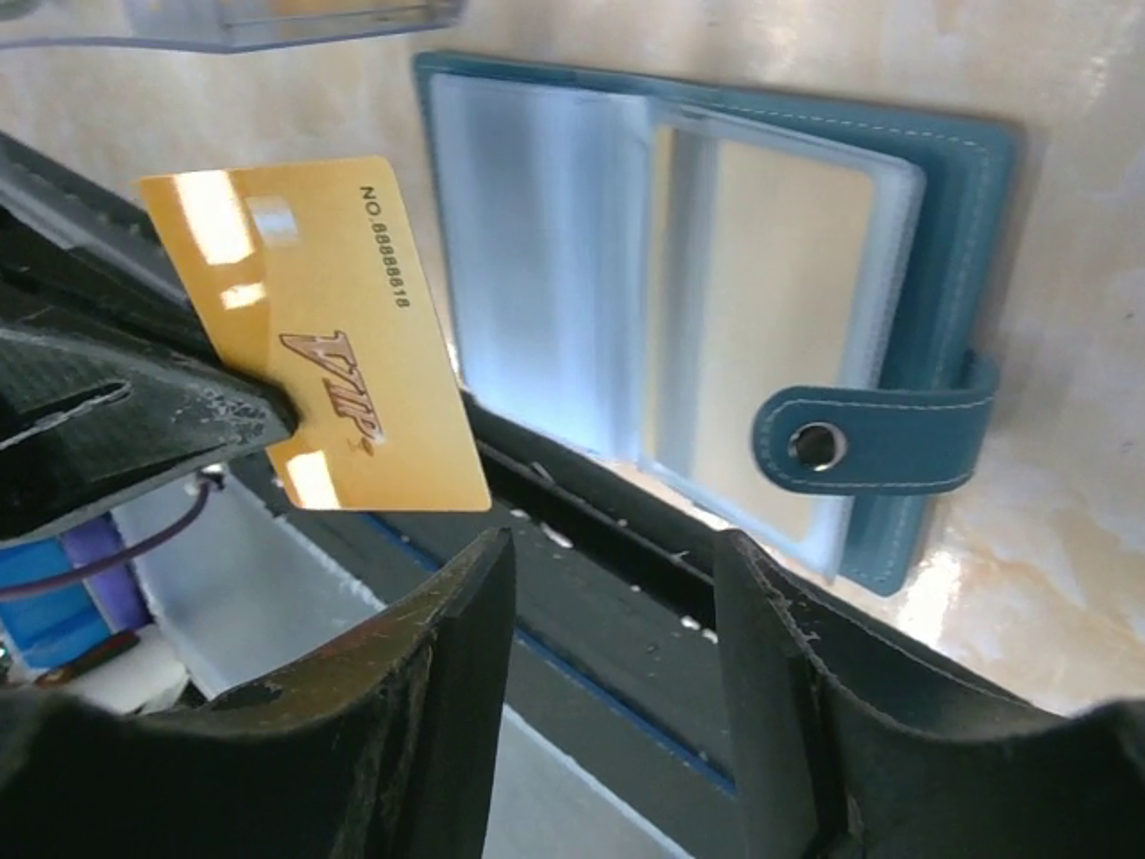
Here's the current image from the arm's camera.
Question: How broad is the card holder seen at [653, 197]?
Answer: 9.8 cm

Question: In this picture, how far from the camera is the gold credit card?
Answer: 15.2 cm

